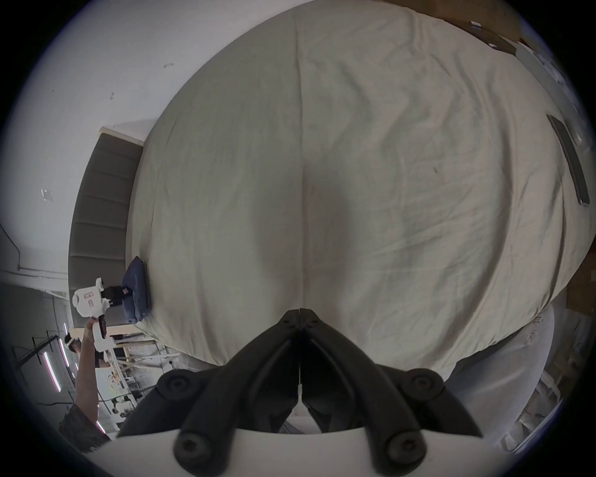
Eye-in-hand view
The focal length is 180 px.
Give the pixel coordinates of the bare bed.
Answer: (x=354, y=161)
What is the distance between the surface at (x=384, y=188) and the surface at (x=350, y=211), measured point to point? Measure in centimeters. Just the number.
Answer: 4
